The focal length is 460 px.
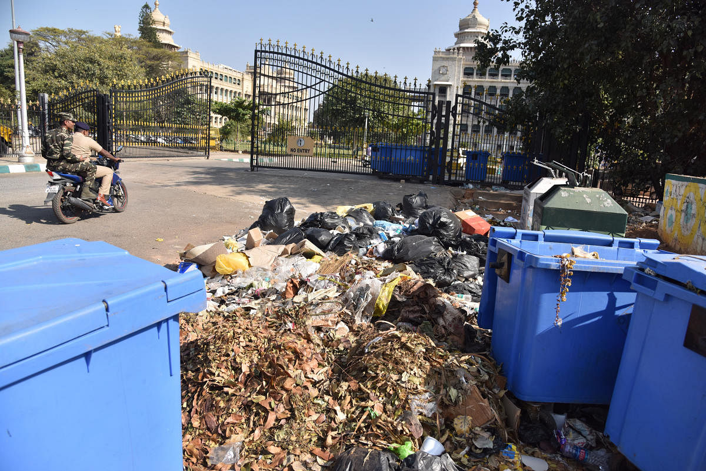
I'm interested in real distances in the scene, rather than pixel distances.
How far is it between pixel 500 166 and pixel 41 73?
3783 cm

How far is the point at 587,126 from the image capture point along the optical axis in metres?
11.1

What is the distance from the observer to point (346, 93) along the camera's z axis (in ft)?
44.2

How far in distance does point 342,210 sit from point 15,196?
623cm

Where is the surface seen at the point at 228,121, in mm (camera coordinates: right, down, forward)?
(-9013, -8268, 33406)

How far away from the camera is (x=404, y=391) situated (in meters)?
2.67

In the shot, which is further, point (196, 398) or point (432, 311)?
point (432, 311)

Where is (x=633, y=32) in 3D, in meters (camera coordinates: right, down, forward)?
(5.14, -3.73, 8.45)

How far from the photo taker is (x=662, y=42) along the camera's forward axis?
7922 mm

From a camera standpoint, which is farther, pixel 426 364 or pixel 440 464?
pixel 426 364

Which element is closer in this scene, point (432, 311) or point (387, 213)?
point (432, 311)

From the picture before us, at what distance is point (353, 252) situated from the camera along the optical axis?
5.51 m

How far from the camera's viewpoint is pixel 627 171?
1079 centimetres

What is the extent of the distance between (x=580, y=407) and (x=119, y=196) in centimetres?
734

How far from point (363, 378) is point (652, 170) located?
10.3m

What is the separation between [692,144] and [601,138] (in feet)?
8.14

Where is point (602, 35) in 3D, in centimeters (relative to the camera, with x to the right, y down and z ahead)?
(476, -382, 880)

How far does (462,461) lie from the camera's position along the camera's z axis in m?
2.43

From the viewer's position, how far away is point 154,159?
17609 mm

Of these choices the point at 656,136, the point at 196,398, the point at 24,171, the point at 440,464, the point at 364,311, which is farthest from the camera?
the point at 24,171

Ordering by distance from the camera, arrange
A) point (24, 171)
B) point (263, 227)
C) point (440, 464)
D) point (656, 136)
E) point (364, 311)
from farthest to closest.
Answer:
1. point (24, 171)
2. point (656, 136)
3. point (263, 227)
4. point (364, 311)
5. point (440, 464)

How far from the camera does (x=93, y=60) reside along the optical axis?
38031 millimetres

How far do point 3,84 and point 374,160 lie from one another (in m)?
48.2
